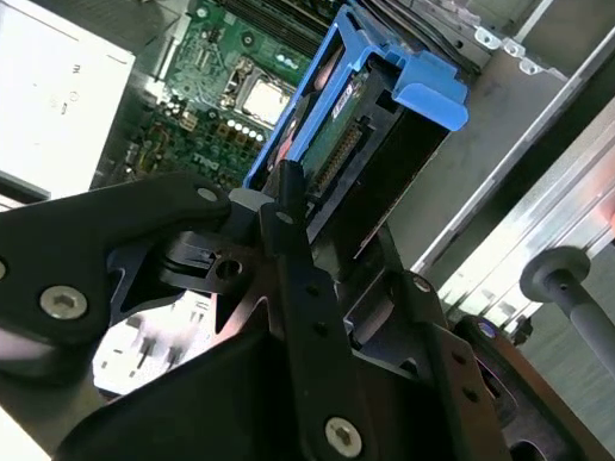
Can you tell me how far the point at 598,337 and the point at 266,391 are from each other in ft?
1.779

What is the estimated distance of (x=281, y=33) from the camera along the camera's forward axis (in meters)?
0.397

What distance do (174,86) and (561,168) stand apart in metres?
0.402

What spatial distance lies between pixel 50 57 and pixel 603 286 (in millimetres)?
1935

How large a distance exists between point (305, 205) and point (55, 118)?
0.767ft

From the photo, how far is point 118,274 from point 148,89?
13.98 inches

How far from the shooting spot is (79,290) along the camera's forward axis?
0.228 ft

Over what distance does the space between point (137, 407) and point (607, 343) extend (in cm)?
56.5

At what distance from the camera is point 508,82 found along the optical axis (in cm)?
38.3

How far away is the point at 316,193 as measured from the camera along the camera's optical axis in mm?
139

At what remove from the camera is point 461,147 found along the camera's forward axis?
1.343 ft

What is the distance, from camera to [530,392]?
0.346ft

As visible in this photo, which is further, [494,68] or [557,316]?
[557,316]

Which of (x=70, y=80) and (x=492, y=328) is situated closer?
(x=492, y=328)

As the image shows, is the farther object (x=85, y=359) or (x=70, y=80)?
(x=70, y=80)

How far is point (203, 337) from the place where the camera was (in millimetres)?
596

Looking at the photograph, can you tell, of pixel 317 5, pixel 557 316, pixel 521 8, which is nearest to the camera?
pixel 317 5

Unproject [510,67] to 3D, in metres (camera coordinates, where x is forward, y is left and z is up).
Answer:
(0.389, -0.164, 0.132)

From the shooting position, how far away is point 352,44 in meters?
0.149

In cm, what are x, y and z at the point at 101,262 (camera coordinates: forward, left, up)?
(7.6, 3.4, -0.5)

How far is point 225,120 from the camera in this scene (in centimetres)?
44.0

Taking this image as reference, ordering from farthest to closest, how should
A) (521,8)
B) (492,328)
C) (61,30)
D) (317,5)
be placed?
(521,8) > (317,5) > (61,30) > (492,328)

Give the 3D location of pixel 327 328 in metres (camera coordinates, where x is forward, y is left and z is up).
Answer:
(0.085, -0.003, -0.018)
